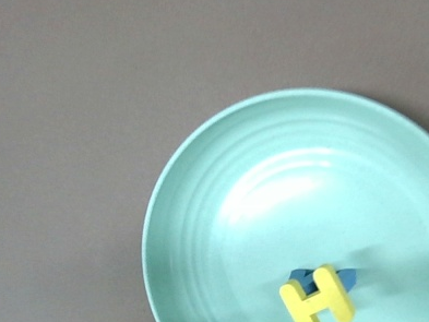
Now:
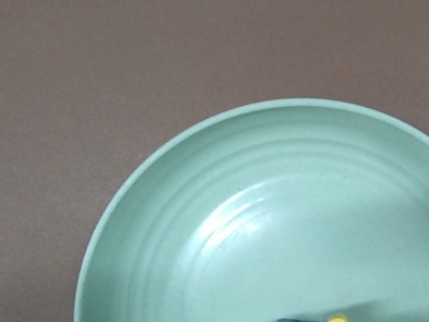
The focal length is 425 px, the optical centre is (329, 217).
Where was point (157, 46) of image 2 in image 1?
[166, 63]
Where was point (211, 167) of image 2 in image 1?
[221, 157]
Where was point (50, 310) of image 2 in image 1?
[135, 279]
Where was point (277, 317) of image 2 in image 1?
[292, 268]
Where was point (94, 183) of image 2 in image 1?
[144, 181]
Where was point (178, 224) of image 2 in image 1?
[206, 205]
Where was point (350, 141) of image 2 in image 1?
[325, 116]
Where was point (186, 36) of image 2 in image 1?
[185, 50]
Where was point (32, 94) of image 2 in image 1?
[88, 120]
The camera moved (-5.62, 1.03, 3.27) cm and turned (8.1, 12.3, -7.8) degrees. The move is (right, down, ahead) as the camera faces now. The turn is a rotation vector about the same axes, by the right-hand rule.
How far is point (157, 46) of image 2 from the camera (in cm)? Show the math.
Match in image 1: (166, 63)
Lens distortion: small
Without the rotation = (166, 63) rotated by (-8.1, -12.3, 7.8) degrees = (82, 88)
Parallax in x = 82 - 157 = -75 px
Pixels from centre = 82 - 329 = -247 px
Depth = (focal length × move right - pixels from centre × move ahead) / parallax = (425 × (-5.62) - (-247) × 3.27) / (-75) = (-2388.5 - (-807.69)) / (-75) = -1580.81 / (-75) = 21.1 cm
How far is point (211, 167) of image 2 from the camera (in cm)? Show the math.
Match in image 1: (221, 157)
Lens distortion: small
Without the rotation = (221, 157) rotated by (-8.1, -12.3, 7.8) degrees = (125, 194)
Parallax in x = 125 - 211 = -86 px
Pixels from centre = 125 - 329 = -204 px
Depth = (focal length × move right - pixels from centre × move ahead) / parallax = (425 × (-5.62) - (-204) × 3.27) / (-86) = (-2388.5 - (-667.08)) / (-86) = -1721.42 / (-86) = 20.0 cm
